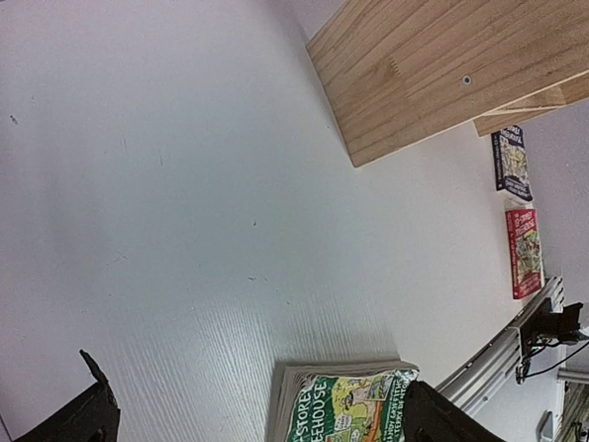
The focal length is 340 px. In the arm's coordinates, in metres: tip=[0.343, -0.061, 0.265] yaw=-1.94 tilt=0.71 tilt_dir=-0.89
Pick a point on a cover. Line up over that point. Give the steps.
Cover: pixel (345, 416)
Where the gripper would land: (163, 320)
Error right in the picture ≈ 0.213 m
Error up in the picture ≈ -0.130 m
Picture right, in the arm's axes = (cos(yaw), sin(yaw)) = (cos(-1.94), sin(-1.94)) = (-0.361, -0.933)
Picture up, in the arm's axes = (-sin(yaw), cos(yaw)) = (0.933, -0.361)
Move = error right × picture right + error up × picture up = 0.213 × (-0.361, -0.933) + (-0.130) × (0.933, -0.361) = (-0.198, -0.152) m
New position = tip + move = (0.343, -0.061) + (-0.198, -0.152) = (0.145, -0.213) m
Distance to move = √((-0.198)² + (-0.152)²) = 0.250 m
Lined up before the move (within 0.02 m)? 0.250 ≥ 0.02, so no
